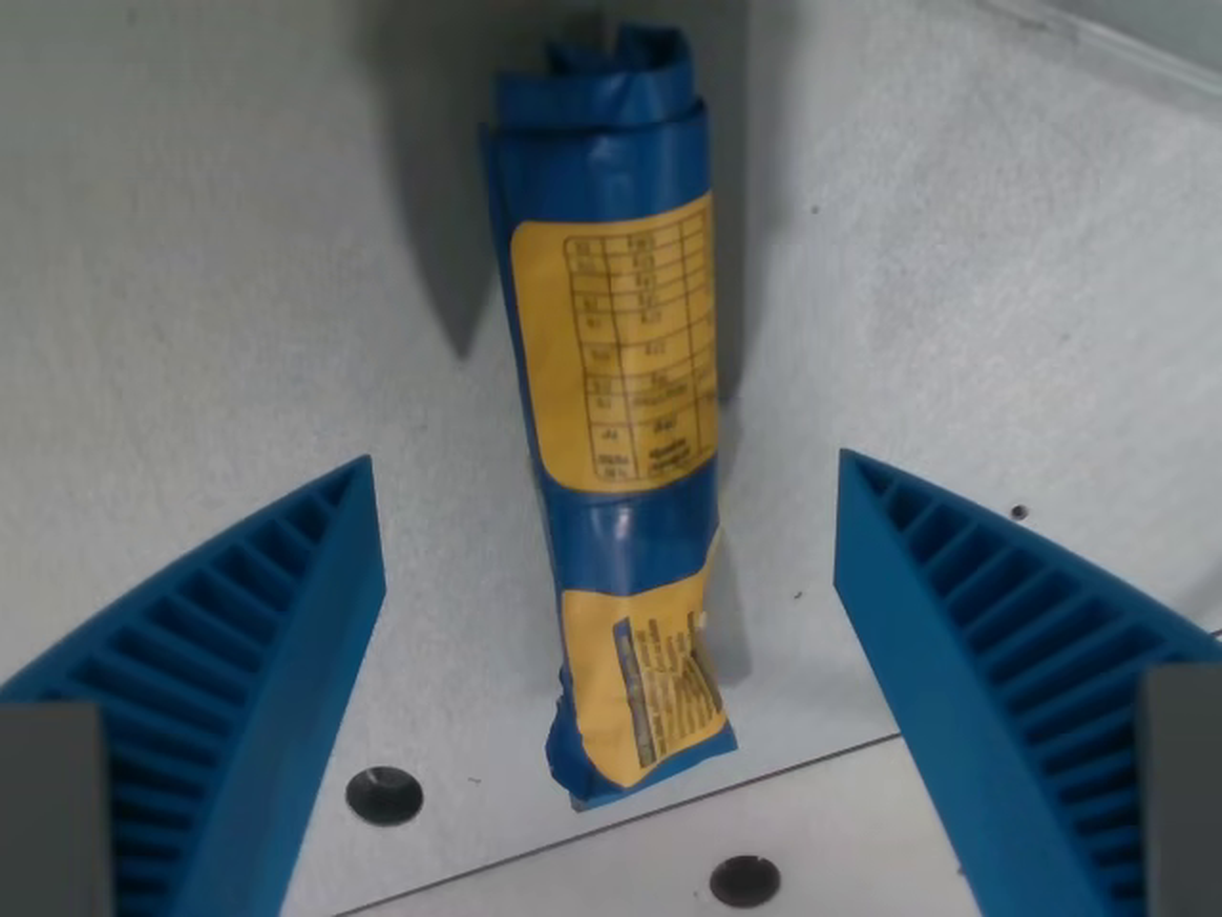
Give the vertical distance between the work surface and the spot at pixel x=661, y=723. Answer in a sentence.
It's 0.033 m up.
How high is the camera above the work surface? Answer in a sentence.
It's 0.213 m up.
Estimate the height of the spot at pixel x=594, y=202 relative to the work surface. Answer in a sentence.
Its height is 0.033 m.
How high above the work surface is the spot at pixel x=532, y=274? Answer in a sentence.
It's 0.025 m up.
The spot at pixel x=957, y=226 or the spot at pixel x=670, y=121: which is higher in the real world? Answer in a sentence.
It's the spot at pixel x=670, y=121.
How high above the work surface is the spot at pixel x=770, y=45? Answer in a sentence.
It's 0.000 m up.
